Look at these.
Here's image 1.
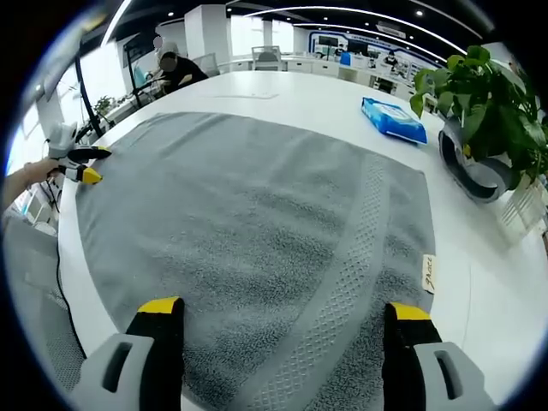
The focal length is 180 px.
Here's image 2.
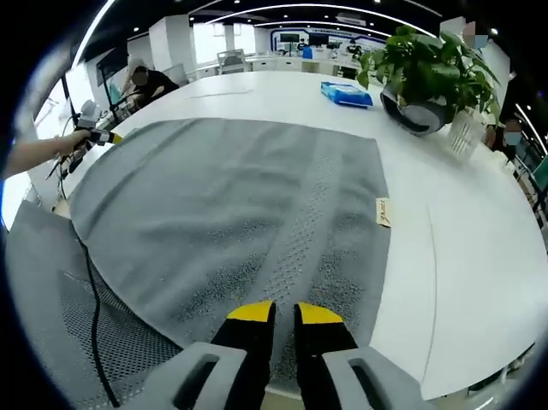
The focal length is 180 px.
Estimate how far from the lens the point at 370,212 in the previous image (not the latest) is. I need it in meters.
approximately 0.159 metres
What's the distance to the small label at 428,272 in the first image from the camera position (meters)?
approximately 0.118 metres
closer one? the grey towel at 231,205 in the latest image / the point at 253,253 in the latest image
the point at 253,253 in the latest image
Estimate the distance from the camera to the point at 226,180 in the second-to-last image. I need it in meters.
approximately 0.186 metres
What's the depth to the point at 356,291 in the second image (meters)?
approximately 0.122 metres
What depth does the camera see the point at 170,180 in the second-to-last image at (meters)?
approximately 0.190 metres
